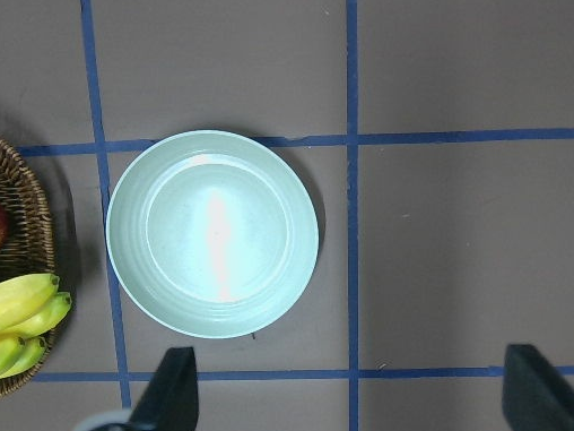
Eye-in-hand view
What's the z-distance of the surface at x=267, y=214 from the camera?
Somewhere near 0.500 meters.
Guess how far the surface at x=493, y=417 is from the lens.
It's about 0.528 meters away.
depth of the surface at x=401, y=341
About 0.520 meters from the camera.
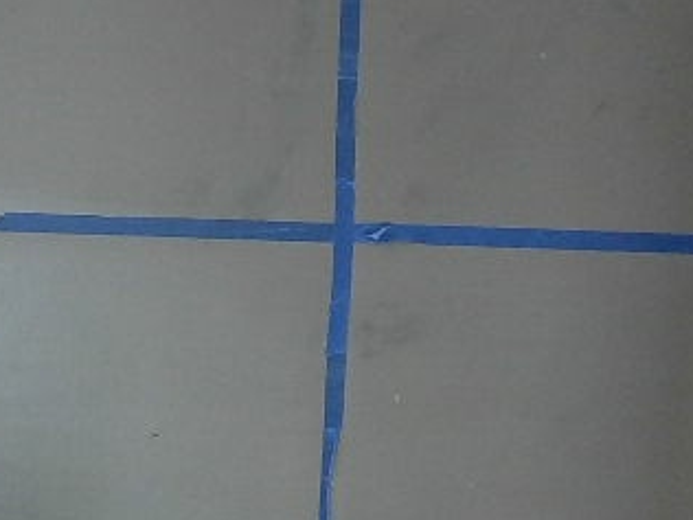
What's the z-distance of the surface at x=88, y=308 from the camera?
Somewhere near 0.493 meters.
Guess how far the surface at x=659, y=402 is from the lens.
It's about 0.535 meters away.
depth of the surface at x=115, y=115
About 0.489 meters from the camera.
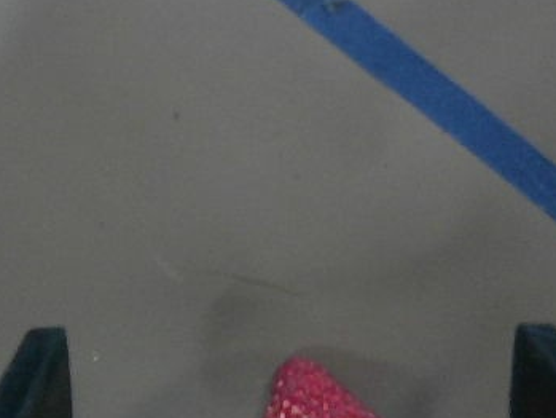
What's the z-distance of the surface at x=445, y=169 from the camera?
Somewhere near 0.175 meters.
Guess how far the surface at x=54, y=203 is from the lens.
It's about 0.176 meters away.
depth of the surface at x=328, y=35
About 0.165 meters from the camera.
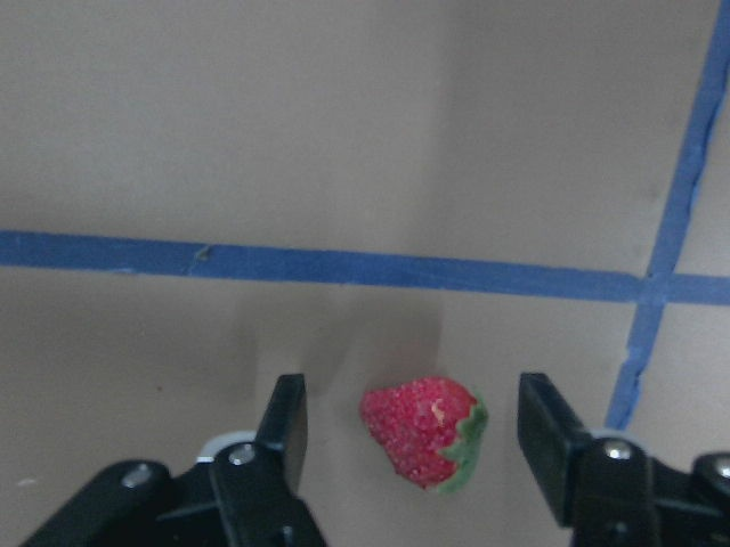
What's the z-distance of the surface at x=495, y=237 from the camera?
Somewhere near 0.155 meters.
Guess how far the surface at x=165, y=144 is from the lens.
It's about 0.134 meters away.
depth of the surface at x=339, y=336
About 0.157 meters from the camera.
